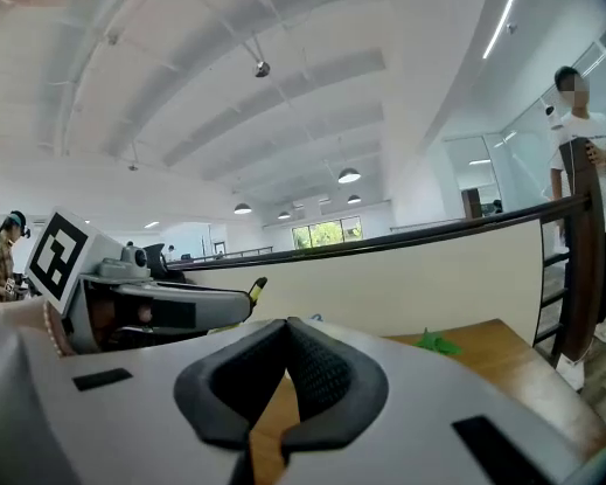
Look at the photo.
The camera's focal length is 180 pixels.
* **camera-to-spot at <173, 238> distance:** 432 centimetres
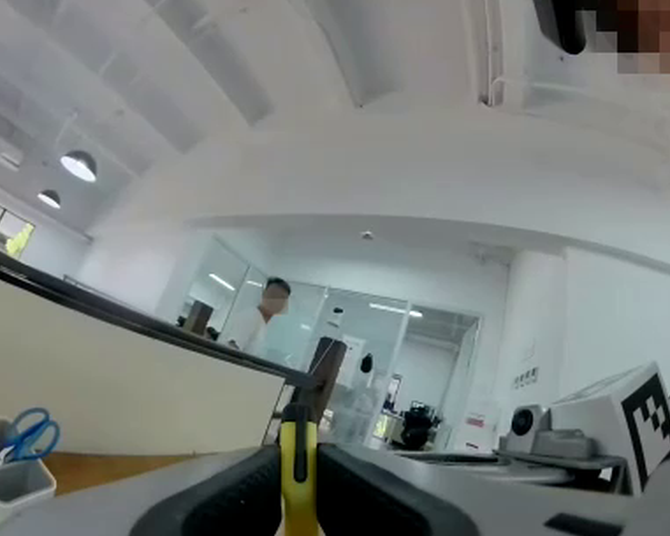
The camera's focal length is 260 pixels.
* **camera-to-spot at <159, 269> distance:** 288 centimetres
